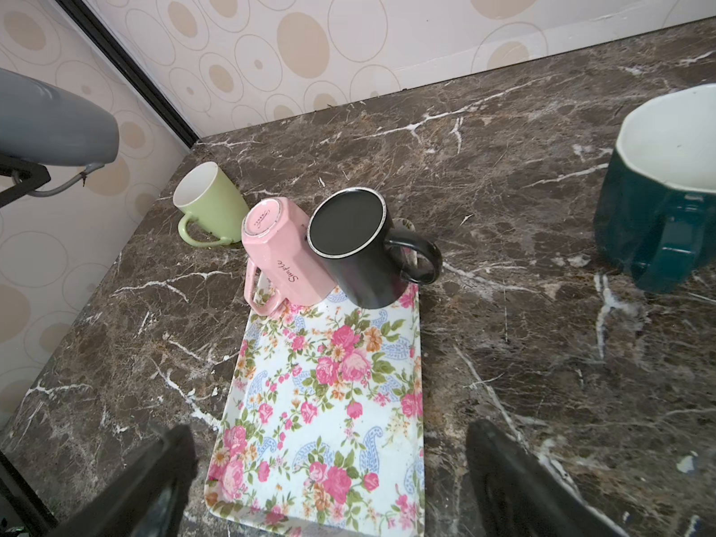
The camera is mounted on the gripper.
Seen from the camera, does reaching the grey mug near (x=53, y=121) from its right put the hand between the upright black mug near (x=364, y=260) and the grey mug near (x=53, y=121)?
A) no
B) yes
Answer:
B) yes
If this image were mirrored left-to-right, would the upright black mug near (x=364, y=260) then be to the right or left of the grey mug near (x=53, y=121)?
A) right
B) left
Answer:
B) left
In a NumPy image array indexed as img[row, col] with row 0 at the top, is the row index of the grey mug near (x=53, y=121) smaller than that of the upright black mug near (x=364, y=260)?
A) no
B) yes
Answer:
B) yes
Which edge of the image, right or left, is the gripper closer to than the pink mug near (x=280, y=260) is?
A) left
B) right
Answer:
B) right
